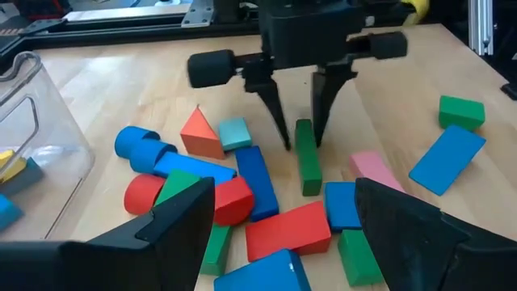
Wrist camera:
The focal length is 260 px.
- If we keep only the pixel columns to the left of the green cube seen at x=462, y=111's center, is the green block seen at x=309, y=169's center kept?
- Yes.
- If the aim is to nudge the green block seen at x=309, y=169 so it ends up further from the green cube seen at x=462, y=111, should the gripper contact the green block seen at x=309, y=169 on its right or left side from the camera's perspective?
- Right.
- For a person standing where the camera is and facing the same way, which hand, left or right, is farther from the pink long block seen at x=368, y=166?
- Left.
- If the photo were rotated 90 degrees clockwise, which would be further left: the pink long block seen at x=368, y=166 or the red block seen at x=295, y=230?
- The red block.
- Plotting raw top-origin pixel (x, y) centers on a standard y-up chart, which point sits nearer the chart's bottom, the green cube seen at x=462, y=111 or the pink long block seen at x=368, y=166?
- The green cube.
